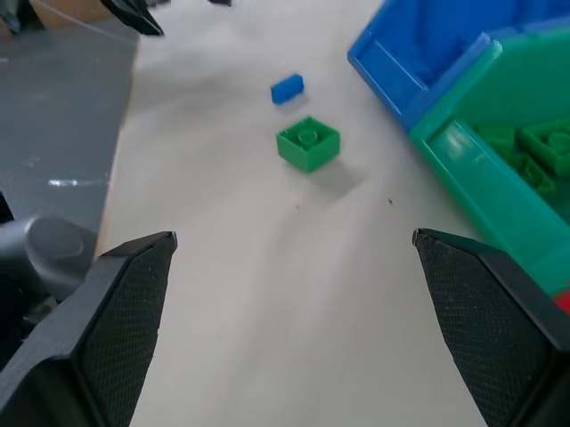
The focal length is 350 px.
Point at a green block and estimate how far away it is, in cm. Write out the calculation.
Location: (307, 144)
Opposite edges: (284, 158), (335, 130)
Size in pixels = √((335 − 284)² + (158 − 130)²) = 58 px
Physical size ≈ 4.0 cm
Depth = focal length × physical size / size in pixels = 350 × 4.0 / 58 = 24.1 cm
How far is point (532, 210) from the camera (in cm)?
15.1
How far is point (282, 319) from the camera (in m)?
0.181
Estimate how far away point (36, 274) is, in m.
0.368
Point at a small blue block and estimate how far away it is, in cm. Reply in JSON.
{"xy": [291, 86], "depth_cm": 30.8}
